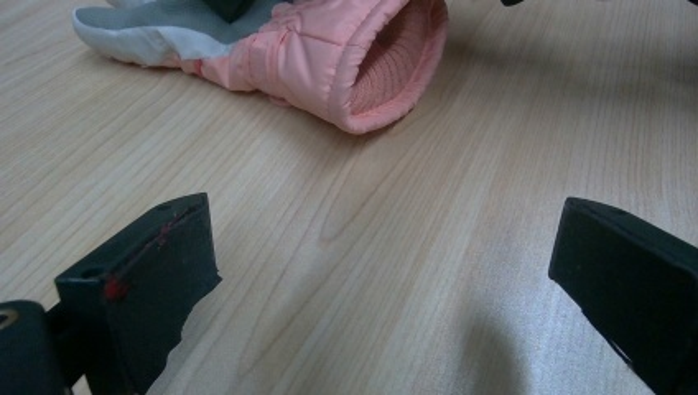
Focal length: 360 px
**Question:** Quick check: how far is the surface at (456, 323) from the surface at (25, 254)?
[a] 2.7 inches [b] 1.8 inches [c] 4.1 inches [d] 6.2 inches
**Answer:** [d]

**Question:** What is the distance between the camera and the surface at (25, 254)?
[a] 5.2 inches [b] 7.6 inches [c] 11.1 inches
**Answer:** [a]

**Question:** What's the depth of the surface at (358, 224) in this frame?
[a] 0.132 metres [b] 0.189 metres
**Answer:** [a]

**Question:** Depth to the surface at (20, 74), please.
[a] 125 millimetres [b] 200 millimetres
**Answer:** [b]

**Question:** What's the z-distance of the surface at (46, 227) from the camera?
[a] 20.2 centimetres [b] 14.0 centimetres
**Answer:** [b]

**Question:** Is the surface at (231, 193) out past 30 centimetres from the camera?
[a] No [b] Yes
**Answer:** [a]

